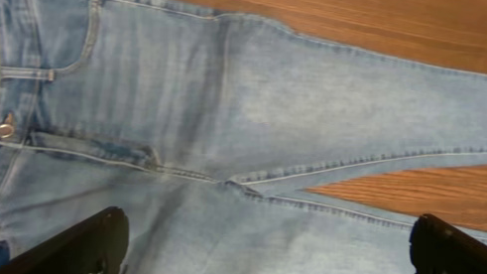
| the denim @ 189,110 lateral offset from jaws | 11 cm to the left. |
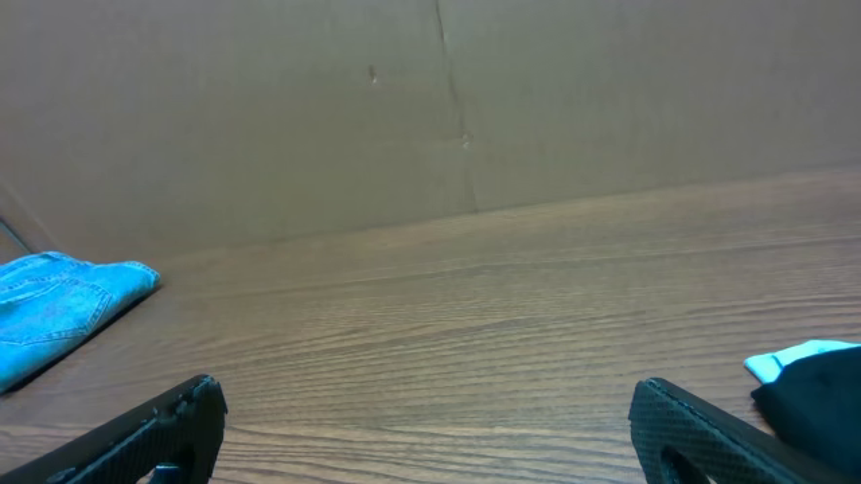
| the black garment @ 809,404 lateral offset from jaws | 21 cm to the right. |
